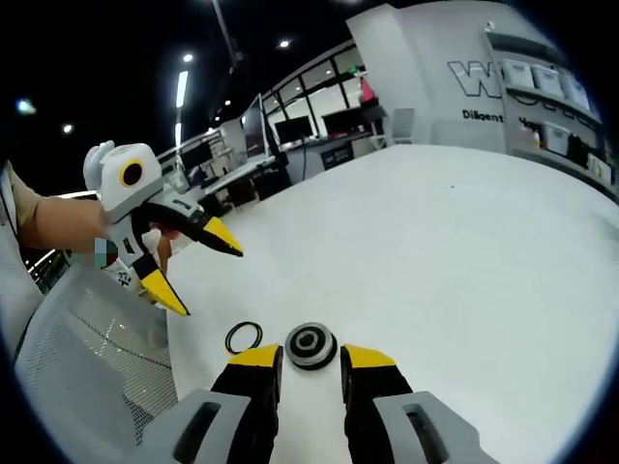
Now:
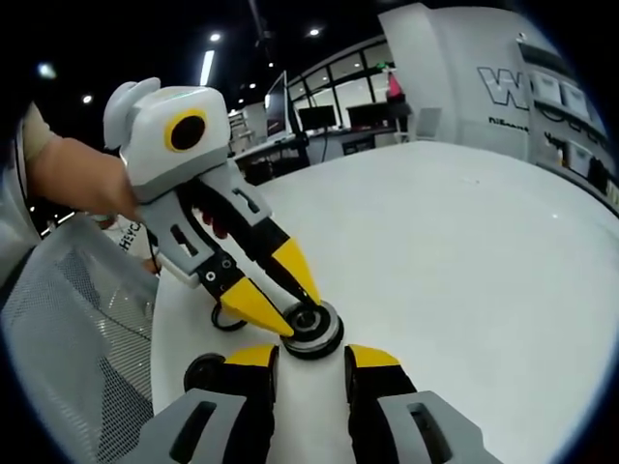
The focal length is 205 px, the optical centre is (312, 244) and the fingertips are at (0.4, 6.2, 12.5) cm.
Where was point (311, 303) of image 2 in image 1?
[309, 326]
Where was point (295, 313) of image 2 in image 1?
[297, 335]
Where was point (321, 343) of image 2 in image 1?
[319, 357]
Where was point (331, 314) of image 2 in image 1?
[325, 333]
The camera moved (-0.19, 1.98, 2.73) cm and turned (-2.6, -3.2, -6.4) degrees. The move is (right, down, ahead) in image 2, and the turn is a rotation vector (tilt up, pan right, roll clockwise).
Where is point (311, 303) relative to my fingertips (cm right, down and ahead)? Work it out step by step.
In image 1: (309, 326)
Lens distortion: too large to triangulate
Depth ≈ 13.5 cm
Right of the camera = (x − centre x) × depth ÷ focal length = (311 − 312) × 13.5 ÷ 205 = -0.1 cm
Down from the camera = (y − centre y) × depth ÷ focal length = (303 − 244) × 13.5 ÷ 205 = 3.9 cm
Offset = (right, down, depth) − fingertips = (-0.1, 3.9, 13.5) − (0.4, 6.2, 12.5) = (-0.5, -2.3, 1.0) cm
Is that point where the fingertips would close? no
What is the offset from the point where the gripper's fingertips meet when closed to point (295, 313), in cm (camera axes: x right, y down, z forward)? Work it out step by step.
In image 1: (297, 335)
Lens distortion: small
Without the rotation = (297, 335) rotated by (2.6, 3.2, 6.4) degrees = (299, 322)
Disparity in y = 322 − 313 = 9 px, too small to triangulate
Depth ≈ 13.6 cm
Right of the camera ≈ -1.2 cm
Down from the camera ≈ 4.8 cm
Offset = (right, down, depth) − fingertips = (-1.2, 4.8, 13.6) − (0.4, 6.2, 12.5) = (-1.6, -1.4, 1.1) cm
Is that point where the fingertips would close? maybe
